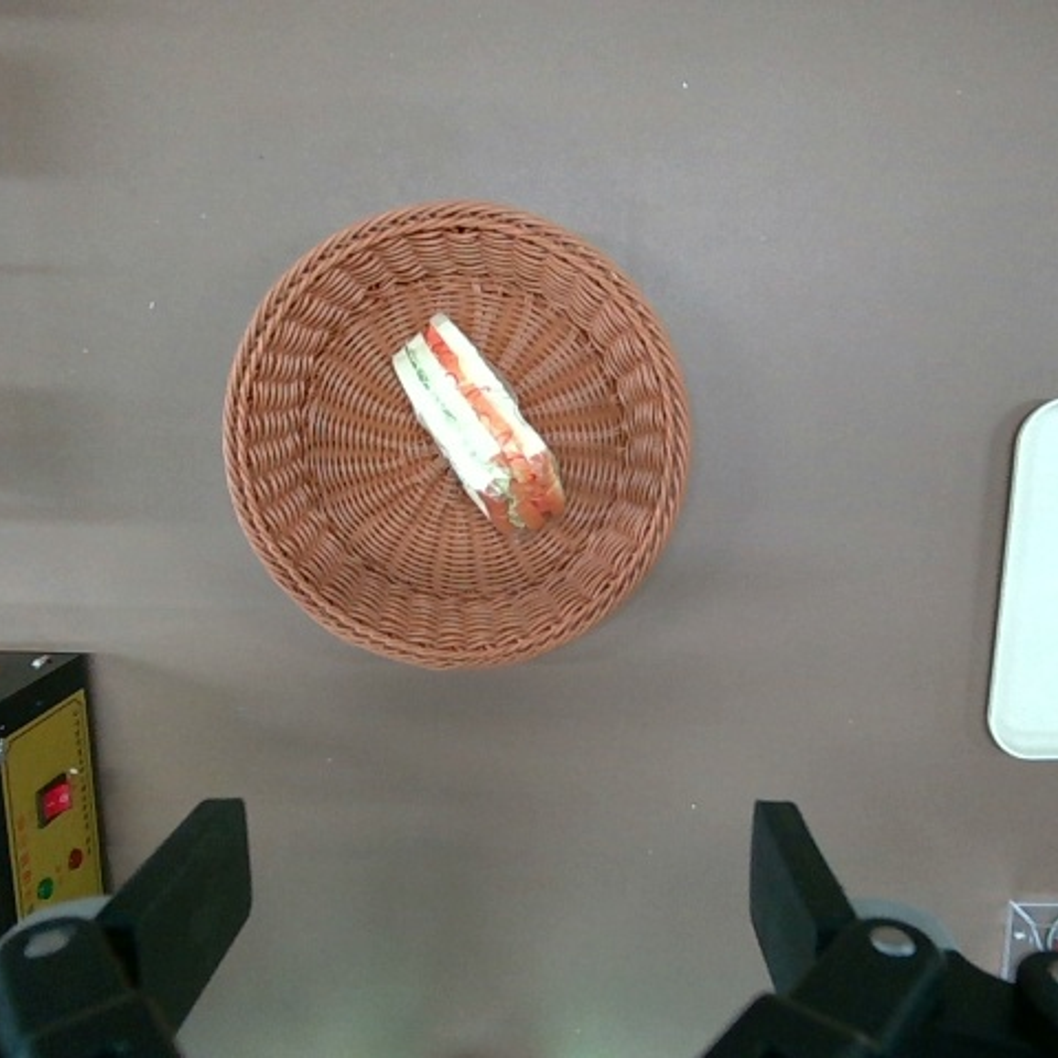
Once the image is turned upside down by a half-turn rotation, is the red button near [56, 801] on the left or right of the sandwich?
Answer:
Right
Does a band rising from the image's bottom edge touch the red button near [56, 801] before it touches the sandwich?
Answer:
Yes
Panning a tight window horizontally from the red button near [56, 801] toward the sandwich: is that a pan to the left or right?
Answer:
Right
If you faced the camera, which of your ears, right or left, would be farther from the round reddish-brown basket near [309, 565]?
Answer:
Left
